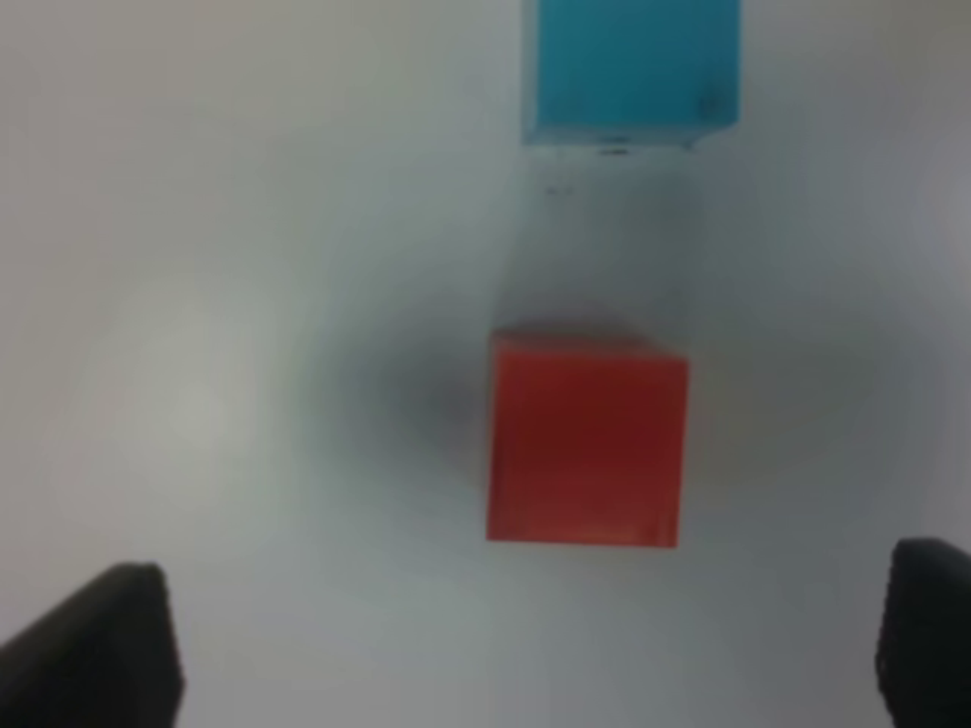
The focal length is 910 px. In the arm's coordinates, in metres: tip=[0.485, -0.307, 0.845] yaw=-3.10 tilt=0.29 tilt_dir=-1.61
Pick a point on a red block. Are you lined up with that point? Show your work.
Red block: at (587, 440)
Where the gripper would land: (498, 495)
Error right in the image ≈ 0.017 m
Error up in the image ≈ 0.010 m
Image right, in the arm's axes = (cos(yaw), sin(yaw)) = (cos(-3.10), sin(-3.10)) = (-0.999, -0.042)
Image up, in the arm's axes = (-sin(yaw), cos(yaw)) = (0.042, -0.999)
Move = error right * image right + error up * image up = 0.017 * (-0.999, -0.042) + 0.010 * (0.042, -0.999) = (-0.017, -0.011) m
Goal = tip + move = (0.485, -0.307) + (-0.017, -0.011) = (0.468, -0.318) m
Length of the move = sqrt((-0.017)^2 + (-0.011)^2) = 0.02025 m
Lined up (within 0.02 m)? 0.02025 >= 0.02, so no
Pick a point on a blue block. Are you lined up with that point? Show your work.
Blue block: at (630, 69)
Where the gripper would land: (498, 495)
Error right in the image ≈ 0.025 m
Error up in the image ≈ 0.081 m
Image right, in the arm's axes = (cos(yaw), sin(yaw)) = (cos(-3.10), sin(-3.10)) = (-0.999, -0.042)
Image up, in the arm's axes = (-sin(yaw), cos(yaw)) = (0.042, -0.999)
Move = error right * image right + error up * image up = 0.025 * (-0.999, -0.042) + 0.081 * (0.042, -0.999) = (-0.022, -0.082) m
Goal = tip + move = (0.485, -0.307) + (-0.022, -0.082) = (0.463, -0.389) m
Length of the move = sqrt((-0.022)^2 + (-0.082)^2) = 0.085 m
Lined up (within 0.02 m)? 0.085 >= 0.02, so no
